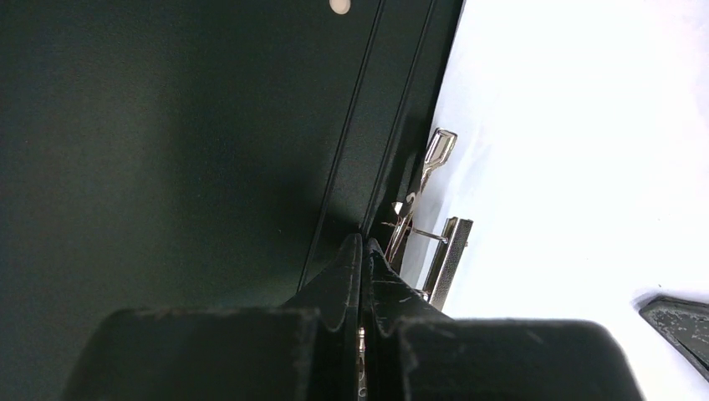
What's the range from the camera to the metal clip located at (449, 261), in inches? Along the camera's viewing axis, the metal clip located at (449, 261) is 6.1 inches out.
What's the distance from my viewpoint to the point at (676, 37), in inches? From the lens, the point at (676, 37) is about 6.3 inches away.
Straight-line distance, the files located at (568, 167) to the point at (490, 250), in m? The distance from the files located at (568, 167) to the point at (490, 250) is 0.055 meters.
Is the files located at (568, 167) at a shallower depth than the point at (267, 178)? no
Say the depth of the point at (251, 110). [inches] From the viewpoint of this photo, the point at (251, 110) is 4.9 inches away.
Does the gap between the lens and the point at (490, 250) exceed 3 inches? yes
